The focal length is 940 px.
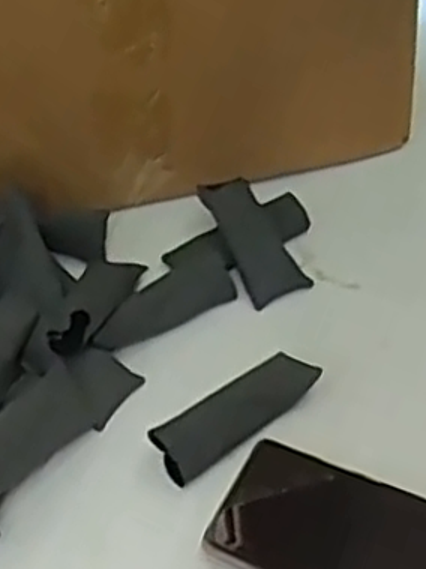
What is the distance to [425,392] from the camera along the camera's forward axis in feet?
1.91

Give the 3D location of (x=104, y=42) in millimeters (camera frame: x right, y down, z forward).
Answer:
(-75, -165, 632)

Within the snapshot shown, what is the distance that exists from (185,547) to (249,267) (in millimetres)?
202

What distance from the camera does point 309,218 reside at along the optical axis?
0.69 meters

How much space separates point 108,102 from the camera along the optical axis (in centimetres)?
66.9

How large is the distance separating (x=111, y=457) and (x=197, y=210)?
20.4cm

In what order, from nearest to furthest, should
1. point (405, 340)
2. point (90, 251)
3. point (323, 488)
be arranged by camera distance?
point (323, 488) → point (405, 340) → point (90, 251)

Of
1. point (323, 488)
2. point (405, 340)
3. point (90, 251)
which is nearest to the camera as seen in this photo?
point (323, 488)

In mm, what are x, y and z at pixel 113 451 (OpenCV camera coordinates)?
(-58, 97, 565)

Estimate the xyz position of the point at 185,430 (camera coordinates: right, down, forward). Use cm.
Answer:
(-1.6, 8.2, 54.6)

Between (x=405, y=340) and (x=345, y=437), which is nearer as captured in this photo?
(x=345, y=437)

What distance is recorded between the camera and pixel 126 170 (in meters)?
0.71

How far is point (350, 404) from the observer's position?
57.0cm

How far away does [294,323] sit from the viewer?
62.0 cm

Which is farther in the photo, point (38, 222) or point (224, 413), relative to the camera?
point (38, 222)

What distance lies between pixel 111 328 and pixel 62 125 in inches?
6.61

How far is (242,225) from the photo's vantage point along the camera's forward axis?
660 mm

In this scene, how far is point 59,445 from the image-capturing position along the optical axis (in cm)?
56.6

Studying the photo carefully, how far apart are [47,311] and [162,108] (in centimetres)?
17.5

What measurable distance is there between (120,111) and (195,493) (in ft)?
0.93

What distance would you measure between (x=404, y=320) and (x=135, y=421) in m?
0.19

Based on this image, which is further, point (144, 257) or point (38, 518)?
point (144, 257)

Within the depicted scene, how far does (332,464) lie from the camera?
1.761ft
